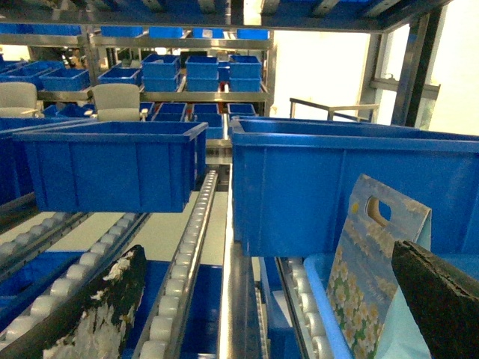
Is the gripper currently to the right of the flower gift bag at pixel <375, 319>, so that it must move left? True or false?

False

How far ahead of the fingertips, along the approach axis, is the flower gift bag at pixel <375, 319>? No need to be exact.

3 inches

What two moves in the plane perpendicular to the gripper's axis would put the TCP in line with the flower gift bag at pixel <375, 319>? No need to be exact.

Right 4 inches, then down 6 inches

